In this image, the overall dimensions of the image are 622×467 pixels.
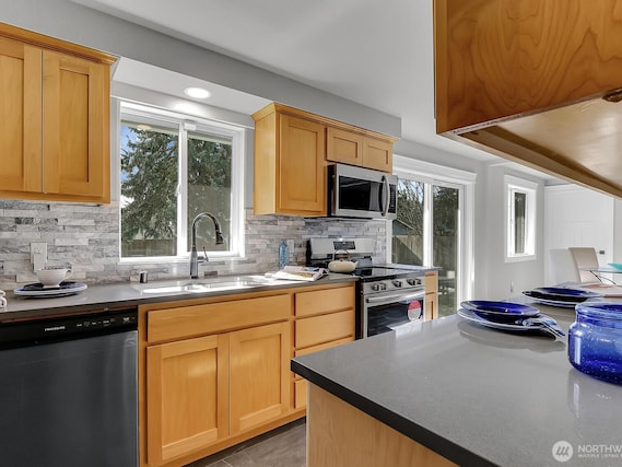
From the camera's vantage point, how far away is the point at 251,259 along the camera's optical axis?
2907 millimetres

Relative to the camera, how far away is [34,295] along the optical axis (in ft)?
5.41

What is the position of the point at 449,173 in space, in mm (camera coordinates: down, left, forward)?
(-804, -1854, 4772)

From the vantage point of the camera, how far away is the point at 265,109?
2746 millimetres

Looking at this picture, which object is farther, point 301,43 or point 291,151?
point 291,151

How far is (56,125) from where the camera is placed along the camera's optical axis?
1765 mm

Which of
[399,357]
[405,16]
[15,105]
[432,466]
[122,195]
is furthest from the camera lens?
[122,195]

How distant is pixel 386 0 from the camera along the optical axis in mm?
1828

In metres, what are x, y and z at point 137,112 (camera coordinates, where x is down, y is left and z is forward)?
(-0.85, 1.22, 2.44)

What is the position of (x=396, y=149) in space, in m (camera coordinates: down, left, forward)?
(-0.98, -0.99, 4.14)

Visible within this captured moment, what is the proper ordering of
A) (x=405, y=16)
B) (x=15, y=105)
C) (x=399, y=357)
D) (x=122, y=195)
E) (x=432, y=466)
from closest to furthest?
(x=432, y=466), (x=399, y=357), (x=15, y=105), (x=405, y=16), (x=122, y=195)

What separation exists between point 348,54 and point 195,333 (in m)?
2.01

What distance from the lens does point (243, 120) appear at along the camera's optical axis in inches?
113

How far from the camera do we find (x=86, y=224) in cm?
214

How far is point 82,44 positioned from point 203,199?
4.11 ft

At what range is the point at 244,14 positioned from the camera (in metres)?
1.93

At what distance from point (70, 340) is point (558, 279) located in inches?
195

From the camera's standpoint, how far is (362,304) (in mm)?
2735

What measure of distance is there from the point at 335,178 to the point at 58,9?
205 cm

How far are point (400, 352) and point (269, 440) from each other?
172 centimetres

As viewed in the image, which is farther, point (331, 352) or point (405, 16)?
point (405, 16)

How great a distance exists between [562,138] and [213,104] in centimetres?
247

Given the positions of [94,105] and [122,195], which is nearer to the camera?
[94,105]
